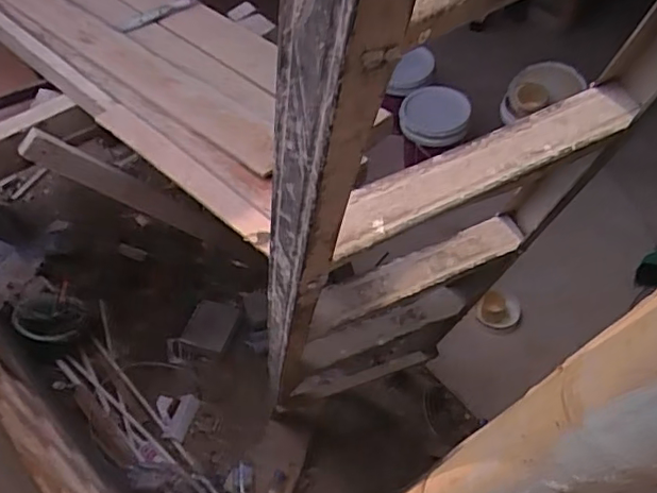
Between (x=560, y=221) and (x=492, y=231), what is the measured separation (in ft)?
3.149

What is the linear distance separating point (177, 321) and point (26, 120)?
1224 millimetres

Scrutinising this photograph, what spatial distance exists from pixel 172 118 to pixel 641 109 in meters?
0.689

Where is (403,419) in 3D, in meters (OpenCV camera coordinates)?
(0.237, 0.546, 2.012)

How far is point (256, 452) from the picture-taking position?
2004mm

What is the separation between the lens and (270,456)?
197.7 centimetres

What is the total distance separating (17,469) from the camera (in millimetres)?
786

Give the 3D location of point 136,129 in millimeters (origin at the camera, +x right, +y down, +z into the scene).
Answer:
(-312, -191, 1032)

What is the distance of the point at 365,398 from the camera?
2.025m

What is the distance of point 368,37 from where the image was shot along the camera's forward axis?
32.3 cm

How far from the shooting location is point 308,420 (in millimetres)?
2013

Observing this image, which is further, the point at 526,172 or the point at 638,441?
the point at 526,172

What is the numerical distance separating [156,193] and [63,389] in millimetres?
1184

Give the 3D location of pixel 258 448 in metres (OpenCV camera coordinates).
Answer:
(-0.219, 0.638, 2.005)

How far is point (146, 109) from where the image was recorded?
1054 millimetres

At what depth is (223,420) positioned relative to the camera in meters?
2.082

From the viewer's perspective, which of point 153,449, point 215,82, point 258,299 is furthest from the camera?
point 258,299

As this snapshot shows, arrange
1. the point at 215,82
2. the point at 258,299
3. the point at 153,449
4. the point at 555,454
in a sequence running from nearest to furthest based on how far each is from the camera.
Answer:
the point at 555,454
the point at 215,82
the point at 153,449
the point at 258,299

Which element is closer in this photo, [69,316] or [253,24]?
[253,24]

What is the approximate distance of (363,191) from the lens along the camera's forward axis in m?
0.736

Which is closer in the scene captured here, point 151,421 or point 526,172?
point 526,172

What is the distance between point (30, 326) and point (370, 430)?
3.948 ft

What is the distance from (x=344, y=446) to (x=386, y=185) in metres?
1.426
